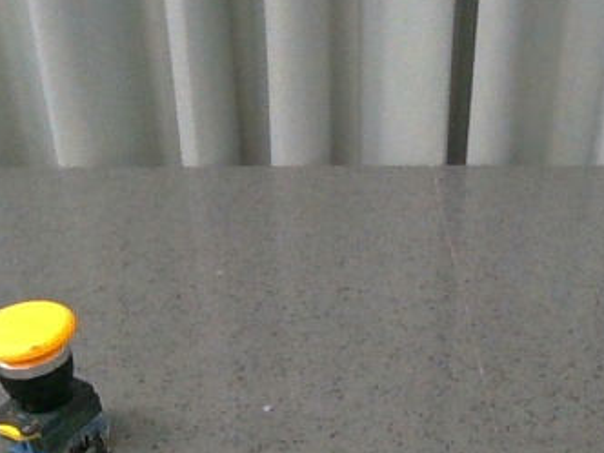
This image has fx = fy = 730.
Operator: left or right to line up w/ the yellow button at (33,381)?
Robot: Left
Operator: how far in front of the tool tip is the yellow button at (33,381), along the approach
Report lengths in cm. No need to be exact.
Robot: 16 cm
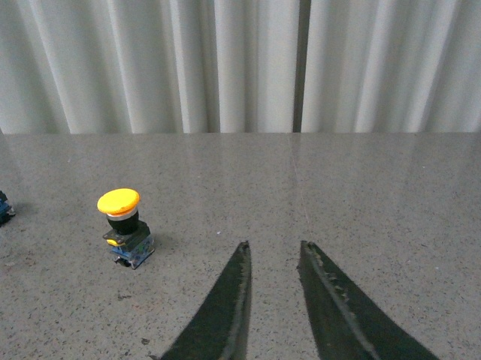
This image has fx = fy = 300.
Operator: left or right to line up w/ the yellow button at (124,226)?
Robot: Left
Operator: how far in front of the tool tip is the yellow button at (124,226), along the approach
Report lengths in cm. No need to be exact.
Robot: 16 cm
